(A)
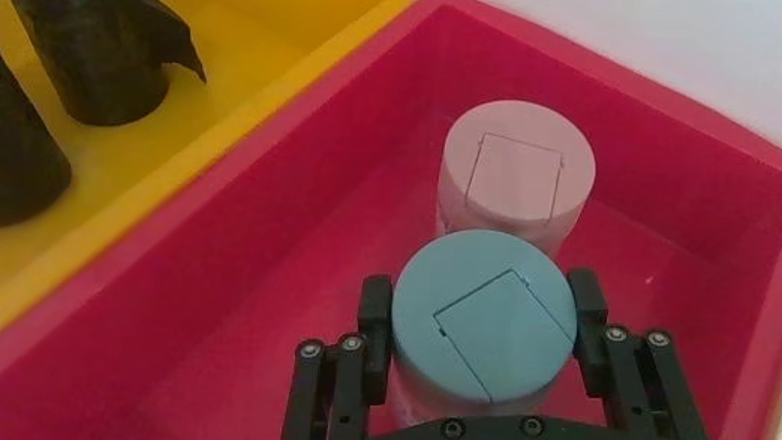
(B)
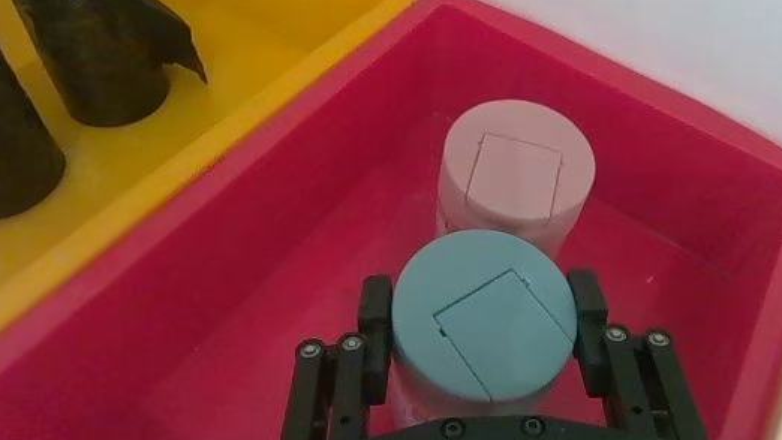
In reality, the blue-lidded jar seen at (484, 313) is 5.1 cm wide.
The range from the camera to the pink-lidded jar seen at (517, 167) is 18.6 cm.
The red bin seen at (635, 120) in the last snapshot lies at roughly 23.7 cm from the camera.
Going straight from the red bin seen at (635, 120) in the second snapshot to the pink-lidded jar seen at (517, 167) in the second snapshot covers 7.6 cm.
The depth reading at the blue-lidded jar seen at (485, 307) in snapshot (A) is 16.3 cm.
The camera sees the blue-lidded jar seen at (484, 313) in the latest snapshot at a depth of 16.2 cm.
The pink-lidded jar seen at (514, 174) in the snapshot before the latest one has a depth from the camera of 18.5 cm.
